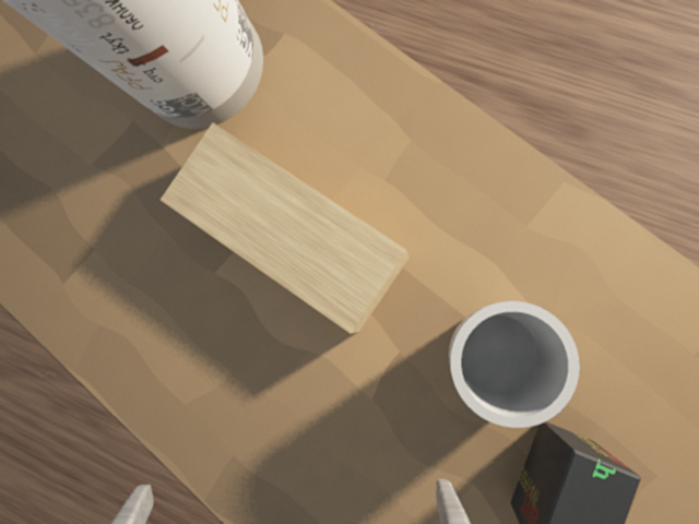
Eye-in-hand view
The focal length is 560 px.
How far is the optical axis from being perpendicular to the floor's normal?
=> 80 deg
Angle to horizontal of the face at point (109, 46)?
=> 90 deg
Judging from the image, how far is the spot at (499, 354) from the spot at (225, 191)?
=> 13 centimetres
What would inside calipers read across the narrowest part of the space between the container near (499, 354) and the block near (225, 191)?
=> 3 centimetres
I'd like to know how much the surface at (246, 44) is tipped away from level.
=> 90 deg
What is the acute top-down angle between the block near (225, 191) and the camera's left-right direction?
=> 34 deg
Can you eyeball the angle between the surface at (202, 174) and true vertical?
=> 90 deg
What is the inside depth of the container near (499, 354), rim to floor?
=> 5 centimetres
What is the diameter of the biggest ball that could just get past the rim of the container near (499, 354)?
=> 3 centimetres
